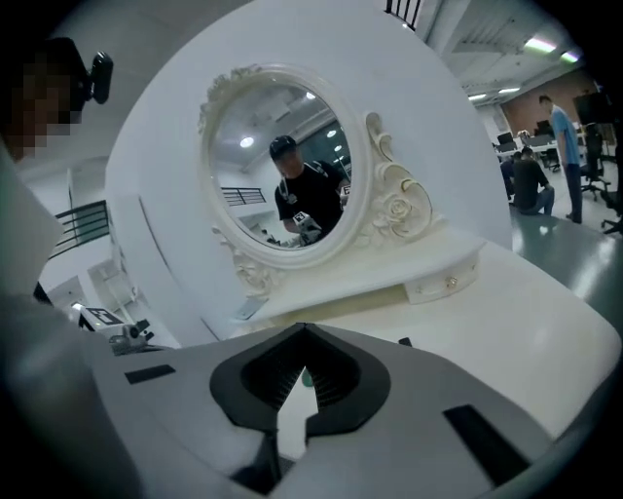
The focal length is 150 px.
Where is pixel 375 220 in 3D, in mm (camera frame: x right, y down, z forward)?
(164, -74, 344)

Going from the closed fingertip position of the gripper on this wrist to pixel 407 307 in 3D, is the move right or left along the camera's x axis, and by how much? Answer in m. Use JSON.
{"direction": "right", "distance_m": 0.223}

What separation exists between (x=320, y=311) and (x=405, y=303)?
0.248 metres

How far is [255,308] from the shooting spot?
1.532 ft

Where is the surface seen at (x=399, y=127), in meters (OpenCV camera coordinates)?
(0.210, -0.287, 0.251)

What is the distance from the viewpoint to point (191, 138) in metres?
0.475

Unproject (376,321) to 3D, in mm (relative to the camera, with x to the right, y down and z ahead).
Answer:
(150, 159, 296)

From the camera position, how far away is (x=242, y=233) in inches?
19.17

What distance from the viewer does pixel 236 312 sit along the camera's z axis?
0.493 m

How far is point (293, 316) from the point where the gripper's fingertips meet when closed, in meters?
0.424

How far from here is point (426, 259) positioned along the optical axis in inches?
9.62

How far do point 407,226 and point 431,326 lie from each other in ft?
0.744

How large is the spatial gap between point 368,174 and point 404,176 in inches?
3.37

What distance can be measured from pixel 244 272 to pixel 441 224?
63.0 cm

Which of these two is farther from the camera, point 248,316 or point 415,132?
point 248,316

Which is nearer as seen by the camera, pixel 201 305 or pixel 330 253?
pixel 330 253

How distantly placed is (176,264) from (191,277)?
0.162 metres

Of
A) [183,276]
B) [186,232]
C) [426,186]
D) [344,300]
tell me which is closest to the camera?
[426,186]

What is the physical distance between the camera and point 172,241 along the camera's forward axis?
0.711 meters

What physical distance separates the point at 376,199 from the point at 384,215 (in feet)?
0.146

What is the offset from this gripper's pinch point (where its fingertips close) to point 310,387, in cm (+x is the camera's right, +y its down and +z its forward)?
(0.8, 20.7, 11.3)

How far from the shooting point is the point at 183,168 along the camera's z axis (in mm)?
534

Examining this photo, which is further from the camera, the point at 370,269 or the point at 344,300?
the point at 344,300

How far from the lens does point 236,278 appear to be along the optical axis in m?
0.636

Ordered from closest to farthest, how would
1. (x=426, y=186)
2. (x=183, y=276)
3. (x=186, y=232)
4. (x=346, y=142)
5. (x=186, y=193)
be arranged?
1. (x=426, y=186)
2. (x=346, y=142)
3. (x=186, y=193)
4. (x=186, y=232)
5. (x=183, y=276)

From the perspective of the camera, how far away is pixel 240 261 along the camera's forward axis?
51.3 cm

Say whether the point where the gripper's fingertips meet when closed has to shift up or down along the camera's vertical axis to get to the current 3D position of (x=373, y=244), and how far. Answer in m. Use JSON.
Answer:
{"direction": "up", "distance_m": 0.069}
